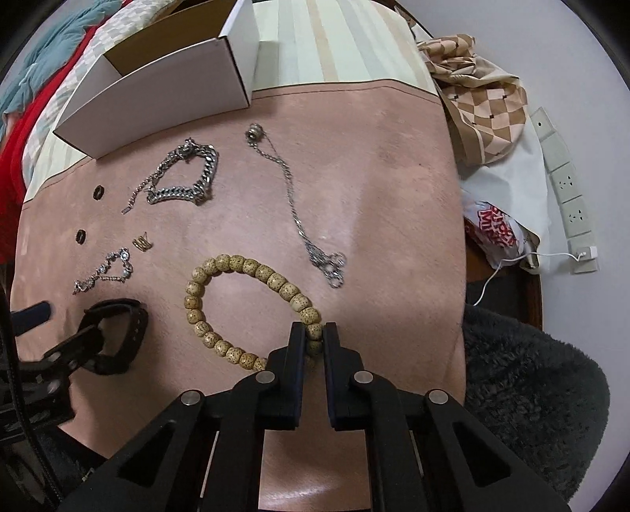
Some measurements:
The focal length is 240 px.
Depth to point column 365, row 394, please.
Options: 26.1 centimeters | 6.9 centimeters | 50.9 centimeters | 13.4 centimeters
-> 6.9 centimeters
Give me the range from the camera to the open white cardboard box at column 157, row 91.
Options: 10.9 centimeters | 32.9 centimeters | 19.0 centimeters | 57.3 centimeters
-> 10.9 centimeters
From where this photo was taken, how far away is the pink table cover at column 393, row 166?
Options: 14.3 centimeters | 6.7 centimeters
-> 14.3 centimeters
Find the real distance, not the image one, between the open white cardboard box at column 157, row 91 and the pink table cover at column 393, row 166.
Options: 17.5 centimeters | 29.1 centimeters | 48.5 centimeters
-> 17.5 centimeters
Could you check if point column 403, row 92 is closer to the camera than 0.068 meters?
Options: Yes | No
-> No
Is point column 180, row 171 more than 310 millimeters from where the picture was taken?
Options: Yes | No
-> No
